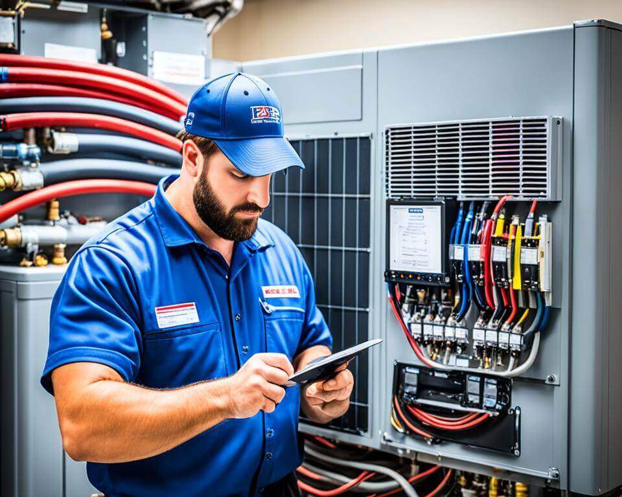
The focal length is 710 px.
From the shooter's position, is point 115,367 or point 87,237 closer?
point 115,367

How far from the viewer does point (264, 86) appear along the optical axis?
150cm

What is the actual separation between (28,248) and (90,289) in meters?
0.91

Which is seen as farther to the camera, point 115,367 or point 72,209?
point 72,209

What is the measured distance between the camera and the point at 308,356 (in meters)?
1.68

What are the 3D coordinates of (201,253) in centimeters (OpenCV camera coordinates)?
(-23, 1, 151)

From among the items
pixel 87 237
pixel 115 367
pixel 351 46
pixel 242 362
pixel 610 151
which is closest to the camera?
pixel 115 367

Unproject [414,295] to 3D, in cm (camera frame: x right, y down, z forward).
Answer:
(30, 14, 207)

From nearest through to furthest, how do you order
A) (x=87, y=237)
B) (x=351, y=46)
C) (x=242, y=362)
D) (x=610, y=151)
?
1. (x=242, y=362)
2. (x=610, y=151)
3. (x=87, y=237)
4. (x=351, y=46)

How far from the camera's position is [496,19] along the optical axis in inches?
114

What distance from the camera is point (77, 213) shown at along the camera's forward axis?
2.33m

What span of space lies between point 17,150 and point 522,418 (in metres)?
1.61

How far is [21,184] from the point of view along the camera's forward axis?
205 centimetres

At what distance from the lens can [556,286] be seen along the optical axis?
1826mm

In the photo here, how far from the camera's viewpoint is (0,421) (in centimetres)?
204

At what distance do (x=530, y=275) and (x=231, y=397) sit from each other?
919 millimetres

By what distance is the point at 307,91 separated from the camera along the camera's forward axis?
7.51 feet

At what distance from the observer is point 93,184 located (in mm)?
2174

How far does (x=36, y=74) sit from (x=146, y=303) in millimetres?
1010

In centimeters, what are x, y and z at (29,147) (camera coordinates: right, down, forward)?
(-83, -30, 209)

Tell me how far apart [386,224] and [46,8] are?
1.25 meters

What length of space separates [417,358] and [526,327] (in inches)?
13.8

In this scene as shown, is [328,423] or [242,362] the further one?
[328,423]
